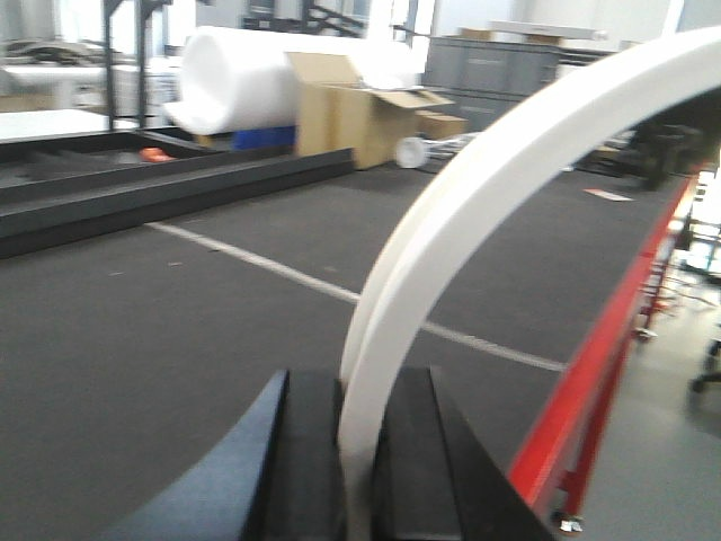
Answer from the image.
The point at (564, 129) is how far from the camera, in mm? 91
Estimate depth: the point at (535, 360). Answer in mm. 795
camera to the point at (215, 38) distance pls
Answer in mm. 1816
What's the camera depth reading for the point at (266, 262), in mm? 1055
Are the camera and the point at (389, 180) separated by more than 1300 mm? (Y/N) Y
Can you tell how far the point at (186, 117) is from the camera, in mm? 2032
